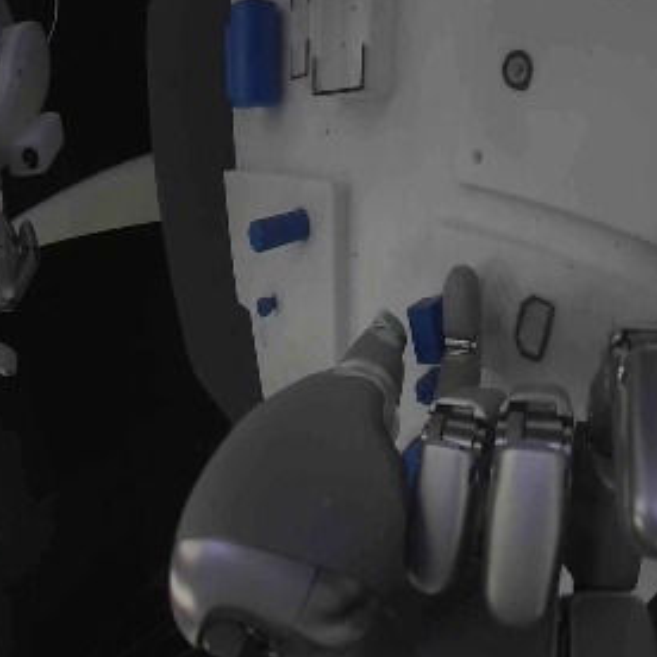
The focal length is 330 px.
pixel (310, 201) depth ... 0.20 m
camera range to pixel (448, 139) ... 0.13 m
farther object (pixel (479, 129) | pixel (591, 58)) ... Pixel (479, 129)
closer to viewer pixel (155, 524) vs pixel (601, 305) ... Pixel (601, 305)
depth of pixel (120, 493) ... 1.43 m
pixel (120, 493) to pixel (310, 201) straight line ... 1.78 m
